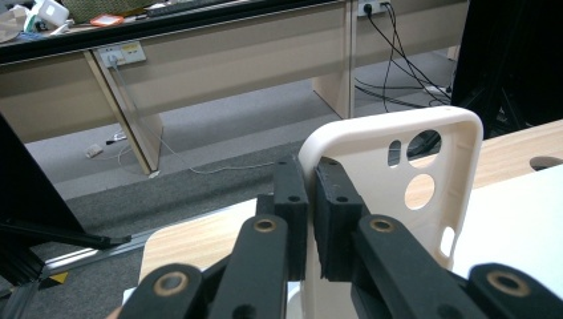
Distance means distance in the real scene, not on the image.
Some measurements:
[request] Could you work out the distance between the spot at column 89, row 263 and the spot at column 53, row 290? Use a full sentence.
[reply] The 3D distance between the spot at column 89, row 263 and the spot at column 53, row 290 comes to 136 mm.
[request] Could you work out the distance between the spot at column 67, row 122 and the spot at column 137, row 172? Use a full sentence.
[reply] The 3D distance between the spot at column 67, row 122 and the spot at column 137, row 172 comes to 529 mm.
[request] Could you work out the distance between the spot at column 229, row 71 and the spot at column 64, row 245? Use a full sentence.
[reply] The 3D distance between the spot at column 229, row 71 and the spot at column 64, row 245 comes to 1019 mm.
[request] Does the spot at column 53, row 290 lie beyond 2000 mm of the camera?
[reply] No.
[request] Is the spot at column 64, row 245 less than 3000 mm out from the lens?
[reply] Yes.
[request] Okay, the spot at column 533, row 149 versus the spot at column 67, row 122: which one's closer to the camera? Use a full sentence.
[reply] Out of the spot at column 533, row 149 and the spot at column 67, row 122, closest to the camera is the spot at column 533, row 149.
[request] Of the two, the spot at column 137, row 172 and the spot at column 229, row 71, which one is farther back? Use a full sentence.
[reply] Of the spot at column 137, row 172 and the spot at column 229, row 71, the more remote from the camera is the spot at column 137, row 172.
